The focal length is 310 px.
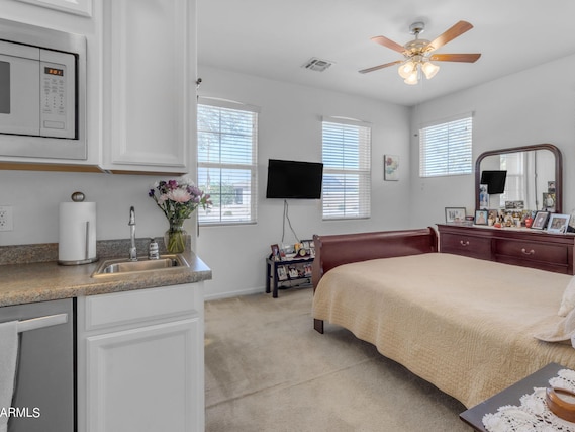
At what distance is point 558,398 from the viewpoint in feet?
2.86

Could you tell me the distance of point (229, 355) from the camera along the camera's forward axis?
254 centimetres

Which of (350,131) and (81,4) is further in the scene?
(350,131)

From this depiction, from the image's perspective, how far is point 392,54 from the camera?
11.3 feet

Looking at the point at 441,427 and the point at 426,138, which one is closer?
the point at 441,427

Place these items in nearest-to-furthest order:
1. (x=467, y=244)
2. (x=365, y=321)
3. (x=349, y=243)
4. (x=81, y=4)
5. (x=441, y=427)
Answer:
(x=81, y=4) → (x=441, y=427) → (x=365, y=321) → (x=349, y=243) → (x=467, y=244)

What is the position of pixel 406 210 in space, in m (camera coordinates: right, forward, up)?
(2.10, 5.46, 0.09)

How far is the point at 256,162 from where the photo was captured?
4.17 m

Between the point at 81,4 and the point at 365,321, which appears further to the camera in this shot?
the point at 365,321

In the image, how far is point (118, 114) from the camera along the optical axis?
1.59 metres

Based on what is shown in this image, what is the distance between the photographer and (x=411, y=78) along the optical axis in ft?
9.22

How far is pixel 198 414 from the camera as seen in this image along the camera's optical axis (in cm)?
142

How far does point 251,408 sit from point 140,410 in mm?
792

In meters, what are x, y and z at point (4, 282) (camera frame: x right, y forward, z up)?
(-1.13, 1.26, -0.27)

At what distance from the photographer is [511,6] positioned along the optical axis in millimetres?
2565

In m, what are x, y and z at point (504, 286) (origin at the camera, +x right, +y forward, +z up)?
(1.54, 2.19, -0.50)

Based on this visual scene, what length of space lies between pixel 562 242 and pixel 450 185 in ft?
5.94

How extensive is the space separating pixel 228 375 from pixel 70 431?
45.7 inches

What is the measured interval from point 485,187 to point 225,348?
3.93 metres

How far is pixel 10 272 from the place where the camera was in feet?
4.70

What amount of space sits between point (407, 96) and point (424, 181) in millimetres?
1398

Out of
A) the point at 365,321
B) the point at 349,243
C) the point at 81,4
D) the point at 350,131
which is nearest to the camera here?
the point at 81,4

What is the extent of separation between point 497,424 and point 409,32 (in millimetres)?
3214
